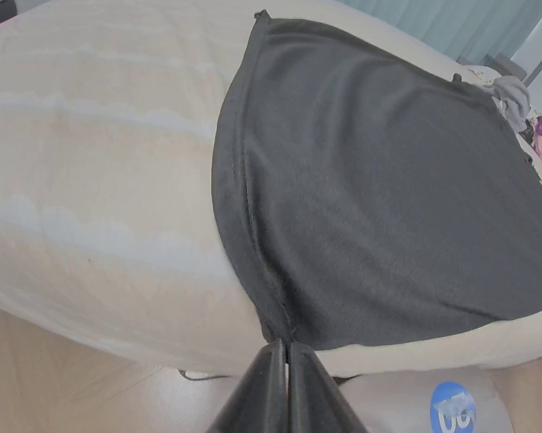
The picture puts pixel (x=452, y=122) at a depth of 26.2 cm.
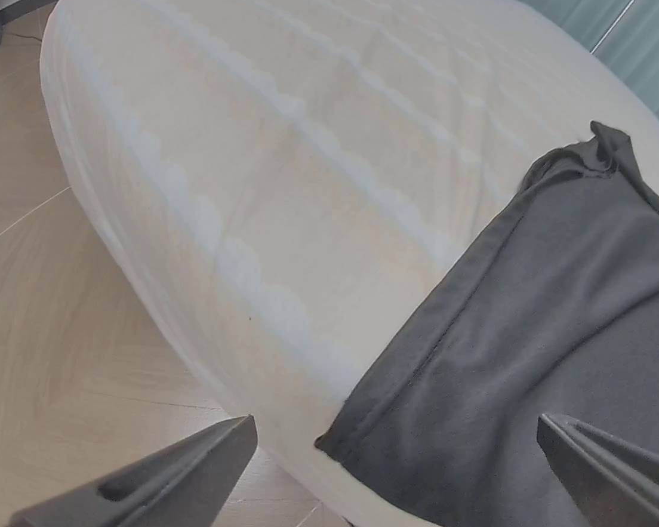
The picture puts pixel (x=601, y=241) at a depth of 17.3 cm.
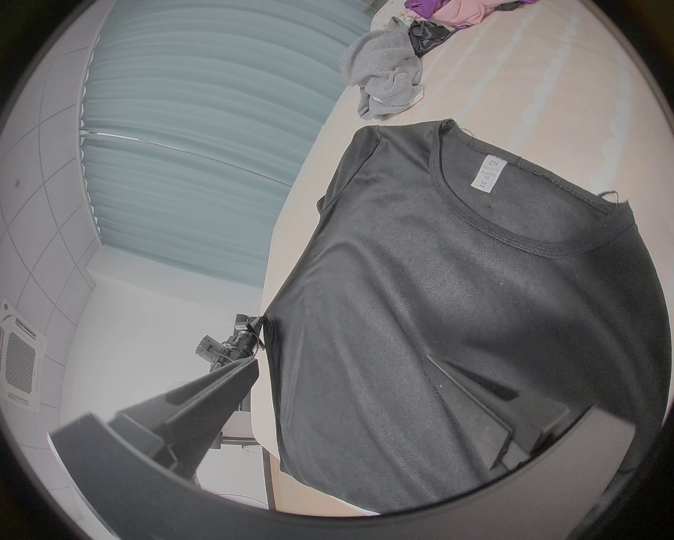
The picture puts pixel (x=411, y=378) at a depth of 12.9 cm.
